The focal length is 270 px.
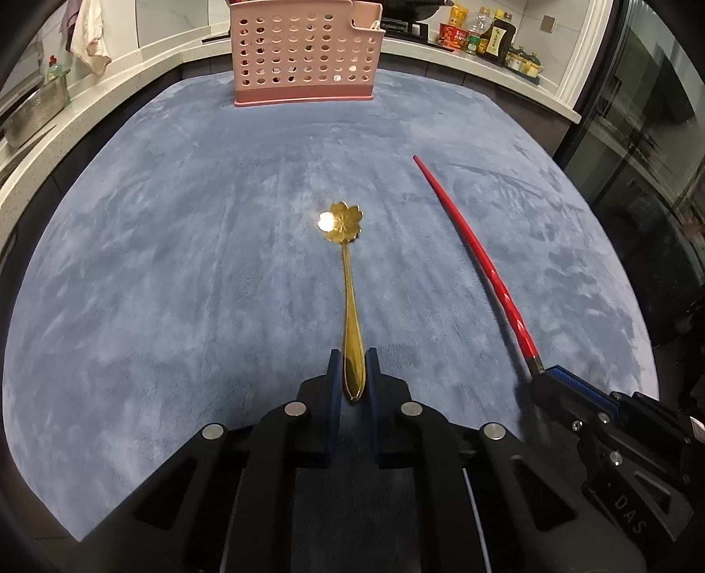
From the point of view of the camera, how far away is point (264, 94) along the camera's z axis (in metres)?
0.26

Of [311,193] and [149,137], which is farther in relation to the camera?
[149,137]

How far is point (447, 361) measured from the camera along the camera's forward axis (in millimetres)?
136

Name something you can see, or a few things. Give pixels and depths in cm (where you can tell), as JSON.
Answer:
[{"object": "gold spoon", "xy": [347, 282], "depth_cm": 15.4}, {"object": "chopstick", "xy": [482, 255], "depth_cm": 17.1}, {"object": "pink perforated utensil basket", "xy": [304, 53]}]

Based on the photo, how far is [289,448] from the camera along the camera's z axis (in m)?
0.07

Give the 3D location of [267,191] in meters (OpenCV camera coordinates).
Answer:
(-0.064, -0.070, 0.185)

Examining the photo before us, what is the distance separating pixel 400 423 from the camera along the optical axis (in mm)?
75

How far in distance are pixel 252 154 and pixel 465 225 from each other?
189mm

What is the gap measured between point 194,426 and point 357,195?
0.595 ft

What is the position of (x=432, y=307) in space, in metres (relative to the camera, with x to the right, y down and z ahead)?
(0.046, 0.012, 0.153)

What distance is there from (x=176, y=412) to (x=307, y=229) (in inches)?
5.29

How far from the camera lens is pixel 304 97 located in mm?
279

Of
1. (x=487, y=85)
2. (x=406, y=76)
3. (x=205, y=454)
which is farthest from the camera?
(x=487, y=85)

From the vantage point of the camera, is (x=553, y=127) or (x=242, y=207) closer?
(x=242, y=207)

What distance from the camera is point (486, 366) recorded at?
137 mm

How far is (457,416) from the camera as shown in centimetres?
12.1

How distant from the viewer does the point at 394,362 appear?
0.13m

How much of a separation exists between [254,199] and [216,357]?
11.4 centimetres
